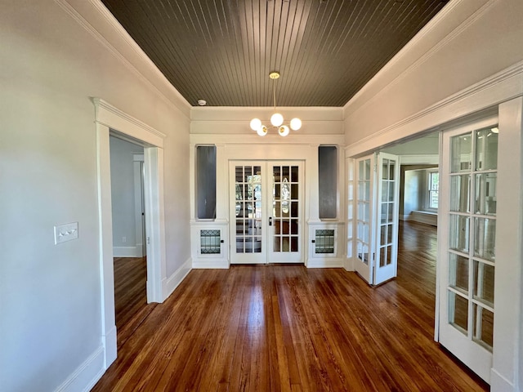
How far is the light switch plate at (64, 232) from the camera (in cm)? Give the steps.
Edge pixels: (54, 233), (78, 233)
Actual size ≈ 16.9 cm
Size in pixels = 78 - 54 = 24 px
Focal length ≈ 220 px
Distance = focal length · actual size / size in pixels = 220 · 16.9 / 24 = 154.9 cm
